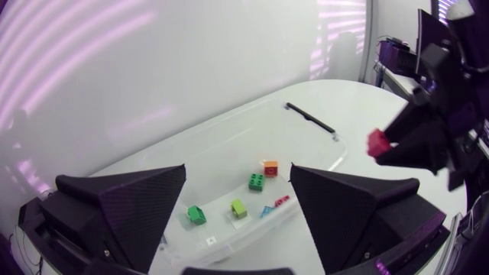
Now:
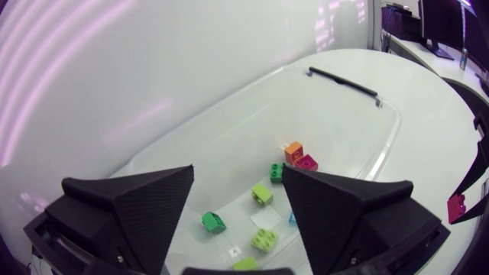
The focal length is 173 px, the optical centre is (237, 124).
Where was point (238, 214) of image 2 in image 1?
[218, 211]
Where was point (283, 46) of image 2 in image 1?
[277, 73]
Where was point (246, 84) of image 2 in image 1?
[239, 103]
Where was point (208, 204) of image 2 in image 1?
[194, 199]
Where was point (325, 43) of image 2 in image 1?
[319, 71]
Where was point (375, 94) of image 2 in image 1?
[333, 131]
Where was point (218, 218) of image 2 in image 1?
[201, 212]
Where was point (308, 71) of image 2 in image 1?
[285, 105]
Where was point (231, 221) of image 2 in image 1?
[211, 215]
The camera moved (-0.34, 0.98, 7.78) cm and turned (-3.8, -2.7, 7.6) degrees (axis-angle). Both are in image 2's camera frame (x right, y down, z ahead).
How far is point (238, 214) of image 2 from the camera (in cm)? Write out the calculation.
Match in image 1: (218, 211)
Lens distortion: too large to triangulate
Depth ≈ 27.5 cm
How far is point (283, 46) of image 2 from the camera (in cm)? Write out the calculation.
Match in image 1: (277, 73)
Lens distortion: too large to triangulate
Depth ≈ 59.9 cm
